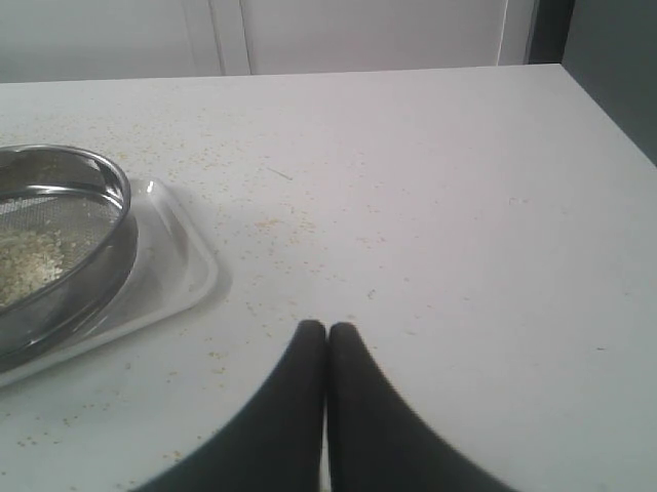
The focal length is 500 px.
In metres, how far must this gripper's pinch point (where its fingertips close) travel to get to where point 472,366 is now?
0.204

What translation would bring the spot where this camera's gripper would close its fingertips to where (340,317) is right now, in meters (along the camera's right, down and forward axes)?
(0.009, 0.029, 0.215)

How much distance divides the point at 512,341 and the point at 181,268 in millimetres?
237

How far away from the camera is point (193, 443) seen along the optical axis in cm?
27.0

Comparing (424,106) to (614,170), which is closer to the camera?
(614,170)

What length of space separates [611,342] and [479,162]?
22.3cm

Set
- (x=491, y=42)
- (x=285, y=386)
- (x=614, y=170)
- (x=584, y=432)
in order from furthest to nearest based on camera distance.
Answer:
(x=491, y=42)
(x=614, y=170)
(x=584, y=432)
(x=285, y=386)

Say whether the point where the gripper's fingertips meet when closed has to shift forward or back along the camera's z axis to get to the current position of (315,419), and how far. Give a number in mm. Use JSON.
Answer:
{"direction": "back", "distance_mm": 40}

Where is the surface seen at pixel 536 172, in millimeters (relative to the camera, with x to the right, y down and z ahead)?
(191, -48, 465)

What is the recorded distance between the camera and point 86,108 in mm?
650

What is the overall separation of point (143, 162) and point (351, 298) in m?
0.295

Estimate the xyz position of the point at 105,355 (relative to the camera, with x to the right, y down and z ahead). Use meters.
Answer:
(-0.140, 0.082, 0.321)

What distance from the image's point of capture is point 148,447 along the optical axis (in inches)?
10.61

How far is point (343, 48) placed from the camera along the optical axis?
2.891 feet

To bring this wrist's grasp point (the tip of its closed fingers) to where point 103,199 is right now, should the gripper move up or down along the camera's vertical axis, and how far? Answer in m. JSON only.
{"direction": "up", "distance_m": 0.054}

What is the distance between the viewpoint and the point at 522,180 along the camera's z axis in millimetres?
455

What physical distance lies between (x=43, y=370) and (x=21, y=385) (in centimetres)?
1.4

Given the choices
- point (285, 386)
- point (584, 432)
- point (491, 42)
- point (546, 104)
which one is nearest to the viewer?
point (285, 386)

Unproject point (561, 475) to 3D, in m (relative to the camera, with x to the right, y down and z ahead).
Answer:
(0.112, 0.120, 0.245)

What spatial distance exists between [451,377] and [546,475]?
6.7cm

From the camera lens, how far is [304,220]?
0.426 m

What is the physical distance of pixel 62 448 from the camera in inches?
10.72

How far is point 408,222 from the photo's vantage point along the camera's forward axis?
1.361ft

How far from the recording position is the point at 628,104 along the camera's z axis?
0.532 metres

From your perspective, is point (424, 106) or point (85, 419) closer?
point (85, 419)

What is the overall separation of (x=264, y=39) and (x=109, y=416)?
0.730 m

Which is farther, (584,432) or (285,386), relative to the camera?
(584,432)
